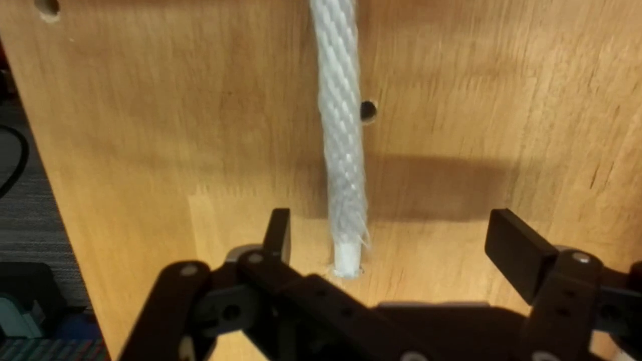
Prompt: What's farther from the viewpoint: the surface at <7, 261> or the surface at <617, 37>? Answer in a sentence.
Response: The surface at <7, 261> is the more distant one.

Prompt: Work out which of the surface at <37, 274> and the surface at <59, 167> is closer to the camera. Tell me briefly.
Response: Looks like the surface at <59, 167>.

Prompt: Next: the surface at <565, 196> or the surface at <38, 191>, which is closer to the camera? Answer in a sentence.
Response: The closer one is the surface at <565, 196>.

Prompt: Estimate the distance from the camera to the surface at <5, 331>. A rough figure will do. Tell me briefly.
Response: Roughly 1073 millimeters.

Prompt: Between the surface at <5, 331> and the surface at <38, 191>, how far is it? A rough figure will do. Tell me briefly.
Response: Roughly 435 millimeters in a straight line.

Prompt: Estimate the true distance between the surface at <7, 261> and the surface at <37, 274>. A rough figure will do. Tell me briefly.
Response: Best guess: 110 millimeters.

